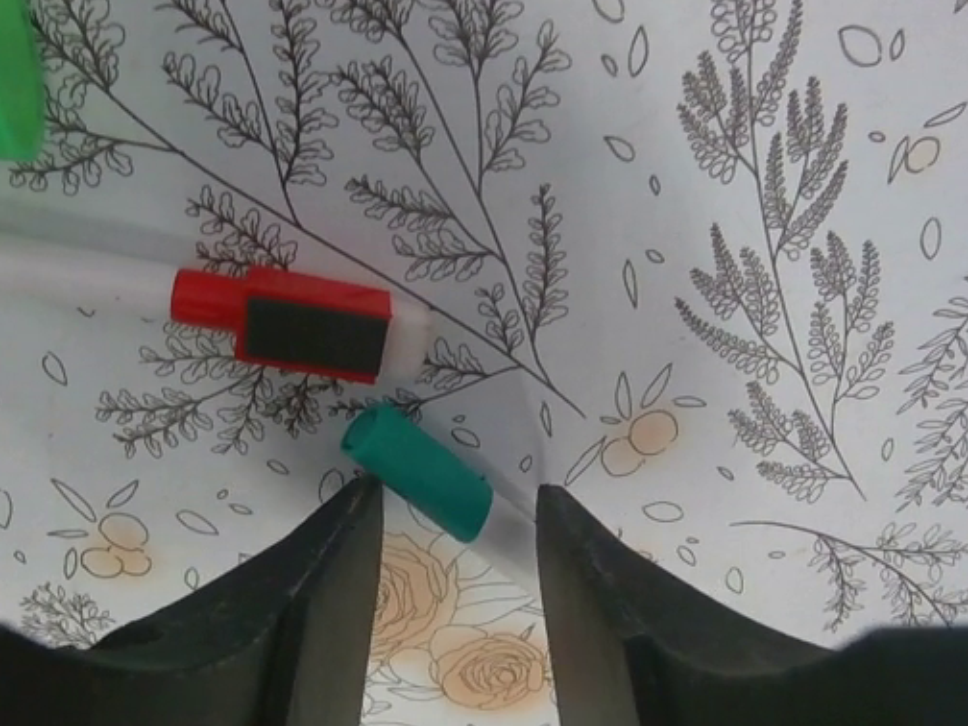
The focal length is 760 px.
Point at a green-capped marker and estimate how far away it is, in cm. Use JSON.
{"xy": [387, 442], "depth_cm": 13.8}
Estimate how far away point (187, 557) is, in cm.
15.4
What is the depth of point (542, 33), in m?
0.11
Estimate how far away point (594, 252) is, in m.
0.13
